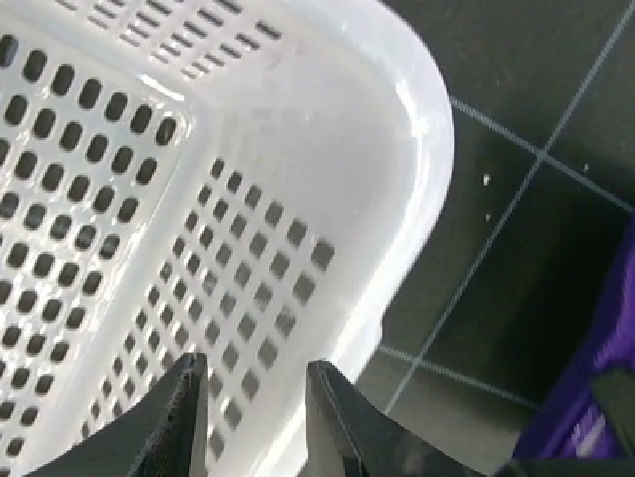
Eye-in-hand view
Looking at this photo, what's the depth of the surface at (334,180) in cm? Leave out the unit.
16.6
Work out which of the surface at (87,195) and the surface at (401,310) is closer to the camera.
surface at (87,195)
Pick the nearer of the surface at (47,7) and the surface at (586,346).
surface at (47,7)
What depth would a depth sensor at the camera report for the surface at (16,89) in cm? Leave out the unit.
20.4
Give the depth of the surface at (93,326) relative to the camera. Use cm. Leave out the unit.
23.8
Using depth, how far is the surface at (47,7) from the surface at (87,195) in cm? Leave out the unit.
6.2
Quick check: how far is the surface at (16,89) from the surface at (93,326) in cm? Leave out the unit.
9.1
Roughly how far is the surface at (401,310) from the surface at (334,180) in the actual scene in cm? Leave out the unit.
13.6
